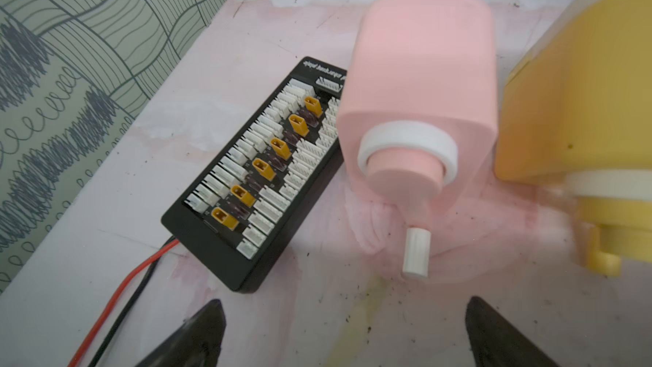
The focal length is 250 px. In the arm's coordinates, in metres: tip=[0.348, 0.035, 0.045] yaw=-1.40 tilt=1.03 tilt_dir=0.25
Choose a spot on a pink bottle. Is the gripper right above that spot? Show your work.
Pink bottle: pixel (420, 85)
Where the gripper would land: (354, 317)
Error right in the picture ~ 0.032 m
Error up in the picture ~ 0.057 m
Picture right, in the arm's axes = (cos(yaw), sin(yaw)) = (cos(-1.40), sin(-1.40)) = (0.170, -0.985)
Picture up, in the arm's axes = (-sin(yaw), cos(yaw)) = (0.985, 0.170)
Move = error right * picture right + error up * picture up = 0.032 * (0.170, -0.985) + 0.057 * (0.985, 0.170) = (0.062, -0.022) m
Goal = tip + move = (0.348, 0.035) + (0.062, -0.022) = (0.410, 0.013) m
Distance to move = sqrt(0.062**2 + (-0.022)**2) = 0.066 m
Lined up (within 0.02 m)? 0.066 >= 0.02, so no
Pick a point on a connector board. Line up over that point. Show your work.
Connector board: pixel (243, 173)
Where the gripper would land: (354, 317)
Error right in the picture ~ -0.062 m
Error up in the picture ~ 0.071 m
Picture right, in the arm's axes = (cos(yaw), sin(yaw)) = (cos(-1.40), sin(-1.40)) = (0.170, -0.985)
Picture up, in the arm's axes = (-sin(yaw), cos(yaw)) = (0.985, 0.170)
Move = error right * picture right + error up * picture up = -0.062 * (0.170, -0.985) + 0.071 * (0.985, 0.170) = (0.059, 0.073) m
Goal = tip + move = (0.348, 0.035) + (0.059, 0.073) = (0.407, 0.108) m
Distance to move = sqrt(0.059**2 + 0.073**2) = 0.094 m
Already lined up (within 0.02 m)? 0.094 >= 0.02, so no
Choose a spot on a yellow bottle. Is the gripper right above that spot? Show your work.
Yellow bottle: pixel (606, 112)
Where the gripper would land: (354, 317)
Error right in the picture ~ 0.084 m
Error up in the picture ~ 0.044 m
Picture right, in the arm's axes = (cos(yaw), sin(yaw)) = (cos(-1.40), sin(-1.40)) = (0.170, -0.985)
Picture up, in the arm's axes = (-sin(yaw), cos(yaw)) = (0.985, 0.170)
Move = error right * picture right + error up * picture up = 0.084 * (0.170, -0.985) + 0.044 * (0.985, 0.170) = (0.058, -0.075) m
Goal = tip + move = (0.348, 0.035) + (0.058, -0.075) = (0.406, -0.040) m
Distance to move = sqrt(0.058**2 + (-0.075)**2) = 0.095 m
Lined up (within 0.02 m)? 0.095 >= 0.02, so no
